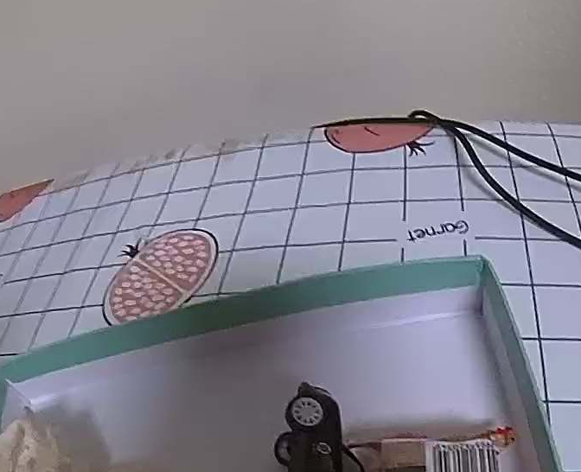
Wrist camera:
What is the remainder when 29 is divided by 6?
Five
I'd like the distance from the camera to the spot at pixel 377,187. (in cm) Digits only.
26.3
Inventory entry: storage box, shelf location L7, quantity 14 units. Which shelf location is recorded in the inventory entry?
The recorded shelf location is L7.
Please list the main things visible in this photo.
Tablecloth, box, toy car, barcoded packet, black cord
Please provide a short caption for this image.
Open box on a fruit-patterned tablecloth
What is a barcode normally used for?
Identifying products by scanning
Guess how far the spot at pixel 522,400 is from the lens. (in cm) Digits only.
14.8
